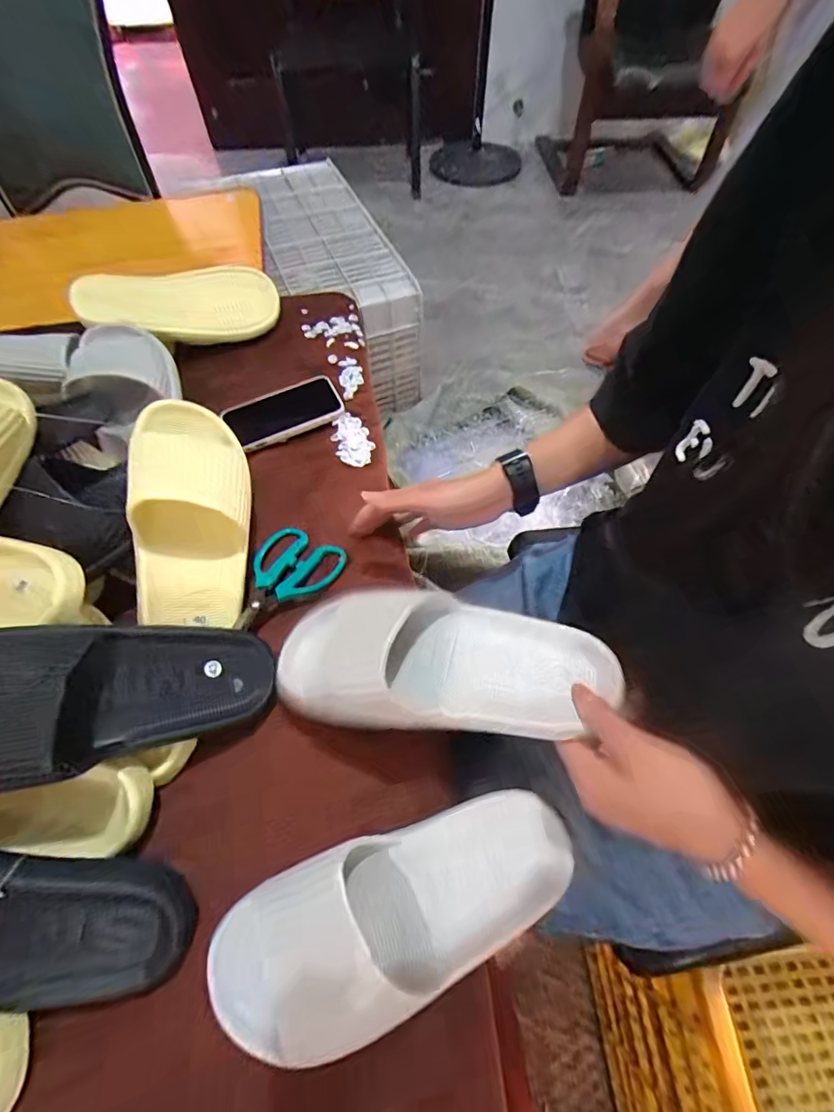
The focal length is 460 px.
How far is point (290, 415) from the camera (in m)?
0.58
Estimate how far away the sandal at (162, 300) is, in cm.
63.2
